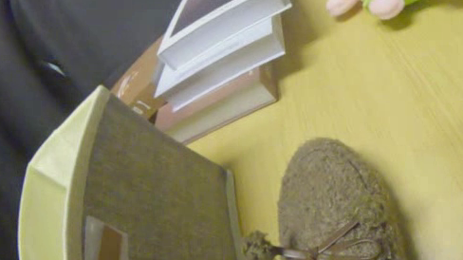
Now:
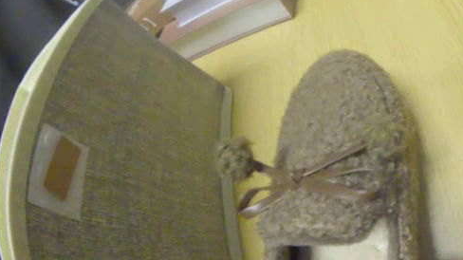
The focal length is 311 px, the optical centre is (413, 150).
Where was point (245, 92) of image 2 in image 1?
[244, 174]
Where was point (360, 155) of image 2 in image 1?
[355, 229]
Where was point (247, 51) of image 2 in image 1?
[240, 134]
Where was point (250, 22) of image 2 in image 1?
[238, 106]
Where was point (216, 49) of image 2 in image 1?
[211, 133]
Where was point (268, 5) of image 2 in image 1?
[252, 89]
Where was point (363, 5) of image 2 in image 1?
[338, 83]
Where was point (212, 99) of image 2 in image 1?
[217, 182]
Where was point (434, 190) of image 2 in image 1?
[420, 246]
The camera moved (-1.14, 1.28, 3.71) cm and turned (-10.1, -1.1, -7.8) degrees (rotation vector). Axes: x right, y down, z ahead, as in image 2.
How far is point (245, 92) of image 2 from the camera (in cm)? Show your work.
Match in image 1: (244, 174)
Lens distortion: too large to triangulate
Estimated depth ≈ 25.2 cm
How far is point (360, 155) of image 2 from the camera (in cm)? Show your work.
Match in image 1: (355, 229)
Lens distortion: too large to triangulate
Estimated depth ≈ 14.8 cm
